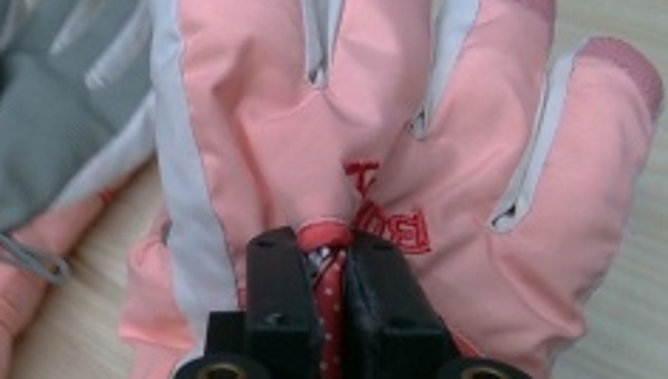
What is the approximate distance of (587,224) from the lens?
0.117 meters

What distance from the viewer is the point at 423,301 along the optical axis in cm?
8.1

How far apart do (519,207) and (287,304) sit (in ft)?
0.190

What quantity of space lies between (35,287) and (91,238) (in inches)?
1.42

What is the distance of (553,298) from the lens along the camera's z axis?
108 mm

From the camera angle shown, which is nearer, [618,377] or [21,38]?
[618,377]

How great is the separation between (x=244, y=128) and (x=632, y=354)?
15.1 centimetres

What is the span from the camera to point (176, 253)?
0.370 ft

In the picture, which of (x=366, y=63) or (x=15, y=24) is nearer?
(x=366, y=63)

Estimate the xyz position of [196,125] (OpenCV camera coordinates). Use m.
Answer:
(-0.024, -0.011, 0.106)

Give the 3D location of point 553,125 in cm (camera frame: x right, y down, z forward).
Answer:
(4.3, -1.2, 13.1)

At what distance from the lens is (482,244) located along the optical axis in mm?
113

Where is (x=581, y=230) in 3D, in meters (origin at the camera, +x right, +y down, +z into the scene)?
(0.044, 0.008, 0.116)

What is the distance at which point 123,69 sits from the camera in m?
0.235

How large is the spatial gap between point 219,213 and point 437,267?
40mm

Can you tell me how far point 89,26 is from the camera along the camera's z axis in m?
0.250

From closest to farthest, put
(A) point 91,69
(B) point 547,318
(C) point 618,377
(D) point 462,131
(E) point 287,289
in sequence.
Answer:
1. (E) point 287,289
2. (B) point 547,318
3. (D) point 462,131
4. (C) point 618,377
5. (A) point 91,69

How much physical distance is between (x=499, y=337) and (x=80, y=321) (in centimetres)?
15.3

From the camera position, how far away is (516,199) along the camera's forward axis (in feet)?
0.400

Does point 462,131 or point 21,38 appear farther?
point 21,38

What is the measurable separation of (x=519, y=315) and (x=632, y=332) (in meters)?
0.117

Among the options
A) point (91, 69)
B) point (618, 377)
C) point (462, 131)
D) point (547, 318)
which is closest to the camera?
point (547, 318)

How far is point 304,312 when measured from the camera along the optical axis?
0.252 feet
